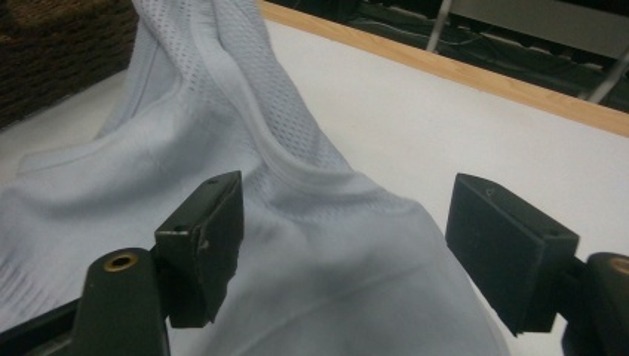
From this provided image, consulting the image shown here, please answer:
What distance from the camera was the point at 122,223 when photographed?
0.198 m

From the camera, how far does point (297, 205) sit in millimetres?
206

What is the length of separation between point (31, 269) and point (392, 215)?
0.222 m

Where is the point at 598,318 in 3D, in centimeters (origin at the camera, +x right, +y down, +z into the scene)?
(4.7, 2.3, 5.3)

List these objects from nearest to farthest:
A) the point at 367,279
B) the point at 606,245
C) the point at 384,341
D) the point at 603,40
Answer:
the point at 384,341, the point at 367,279, the point at 606,245, the point at 603,40

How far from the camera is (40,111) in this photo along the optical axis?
0.300m

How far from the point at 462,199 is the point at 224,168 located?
0.495 ft

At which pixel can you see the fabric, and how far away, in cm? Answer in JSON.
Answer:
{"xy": [312, 245], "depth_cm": 20.0}

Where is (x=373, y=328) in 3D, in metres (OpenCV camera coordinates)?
(0.033, 0.085, 0.182)

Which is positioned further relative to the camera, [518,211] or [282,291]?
[282,291]

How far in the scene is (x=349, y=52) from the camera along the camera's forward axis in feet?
1.366

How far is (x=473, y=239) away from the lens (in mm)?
86

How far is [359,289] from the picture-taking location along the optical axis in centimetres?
19.5

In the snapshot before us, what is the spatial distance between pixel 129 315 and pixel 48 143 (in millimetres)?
306

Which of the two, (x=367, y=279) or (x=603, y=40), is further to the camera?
(x=603, y=40)

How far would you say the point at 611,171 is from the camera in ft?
0.988

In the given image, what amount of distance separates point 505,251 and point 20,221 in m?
0.251

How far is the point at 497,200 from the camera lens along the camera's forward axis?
8.0 centimetres
